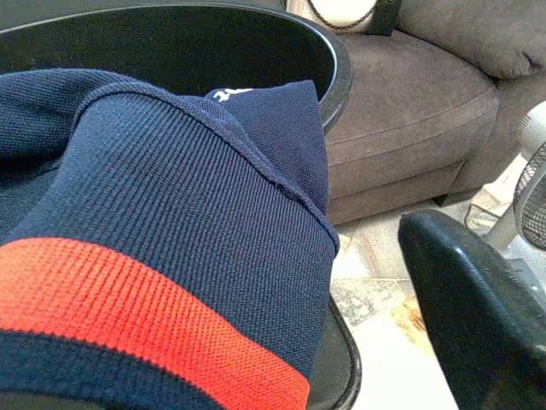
Input: Could you check if pixel (442, 295) is closer to the camera than 14 cm? Reply YES or NO.
Output: YES
Input: Could you check if pixel (330, 90) is closer to the camera than 30 cm? Reply YES or NO.
Output: YES
Input: Could you check if pixel (461, 117) is closer to the camera than 50 cm? Reply YES or NO.
Output: NO
Input: Could you check if pixel (417, 385) is closer to the camera than 130 cm? Reply YES or NO.
Output: YES
Input: Could you check if pixel (412, 226) is closer to the camera than 6 cm? Reply YES or NO.
Output: NO
Input: Could you check if pixel (278, 242) is closer to the camera than 19 cm? Reply YES or NO.
Output: YES
Input: Where along the depth axis is pixel (406, 108), counting from the camera? Use a full sentence.
Output: Pixel (406, 108) is at a depth of 71.6 cm.
Input: I want to know how far pixel (412, 226) is from pixel (442, 295). Tell me briefly.
Output: Straight-line distance, pixel (412, 226) to pixel (442, 295): 1.8 cm.
